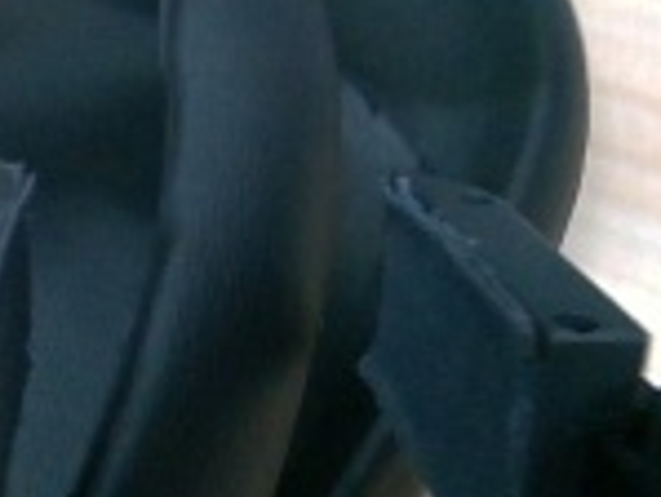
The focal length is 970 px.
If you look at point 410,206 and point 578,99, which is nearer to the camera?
point 410,206

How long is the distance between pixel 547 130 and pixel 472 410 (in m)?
0.084

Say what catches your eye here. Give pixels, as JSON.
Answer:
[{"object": "strap", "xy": [232, 117]}]

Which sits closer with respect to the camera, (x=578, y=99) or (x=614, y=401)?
(x=614, y=401)

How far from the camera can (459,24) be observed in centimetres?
17.7

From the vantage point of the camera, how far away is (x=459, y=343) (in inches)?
3.47

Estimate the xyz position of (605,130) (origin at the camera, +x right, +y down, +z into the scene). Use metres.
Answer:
(0.049, -0.022, 0.193)

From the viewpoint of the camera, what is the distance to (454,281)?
3.51 inches

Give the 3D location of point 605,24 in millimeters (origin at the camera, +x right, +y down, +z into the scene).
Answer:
(54, -45, 209)

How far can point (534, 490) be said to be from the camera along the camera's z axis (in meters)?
0.081

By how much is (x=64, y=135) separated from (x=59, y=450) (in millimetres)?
65

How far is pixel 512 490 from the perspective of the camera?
81 mm

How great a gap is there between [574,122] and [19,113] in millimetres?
97

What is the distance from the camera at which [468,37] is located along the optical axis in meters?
0.176

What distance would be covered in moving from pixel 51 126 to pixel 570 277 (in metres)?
0.115

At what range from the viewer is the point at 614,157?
0.190 metres

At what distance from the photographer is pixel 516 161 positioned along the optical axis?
15.6 centimetres
